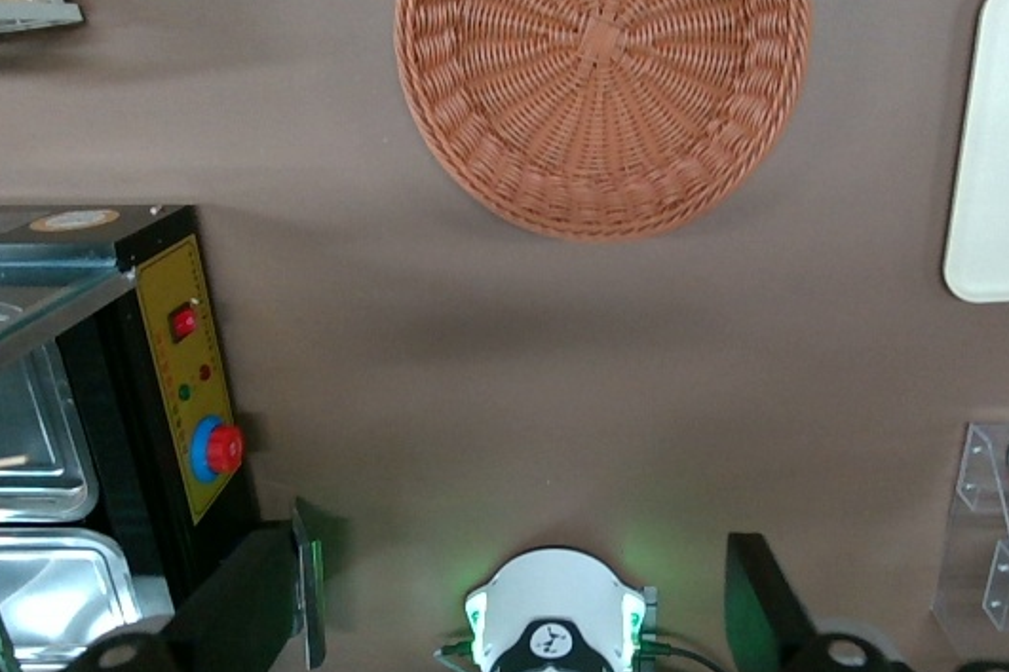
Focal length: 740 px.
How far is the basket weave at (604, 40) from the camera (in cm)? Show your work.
True size ~ 28.9 cm
Endpoints: (396, 40), (806, 40)
Size in pixels = 806 - 396 = 410 px
Depth = focal length * true size / size in pixels = 740 * 28.9 / 410 = 52.2 cm
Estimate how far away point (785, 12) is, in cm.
51.4
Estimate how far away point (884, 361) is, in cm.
67.1
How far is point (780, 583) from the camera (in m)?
0.13
